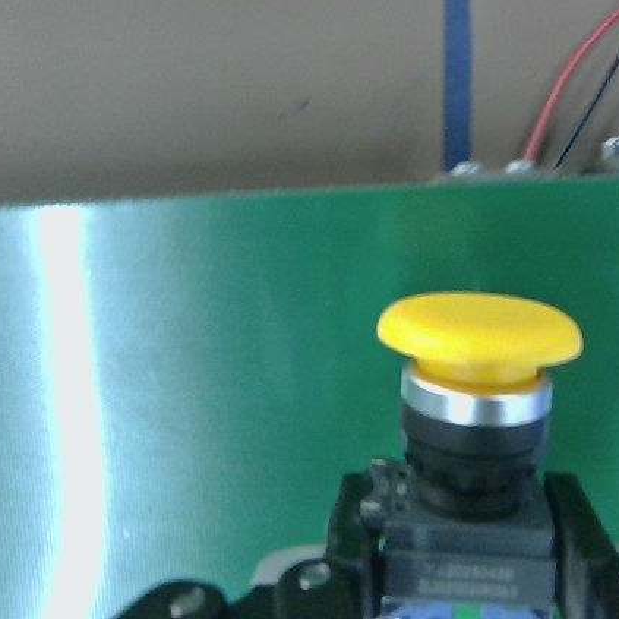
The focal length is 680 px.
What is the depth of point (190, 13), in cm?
24.1
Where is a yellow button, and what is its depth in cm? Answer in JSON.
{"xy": [471, 341], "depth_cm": 13.3}
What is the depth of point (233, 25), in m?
0.242
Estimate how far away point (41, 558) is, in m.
0.188
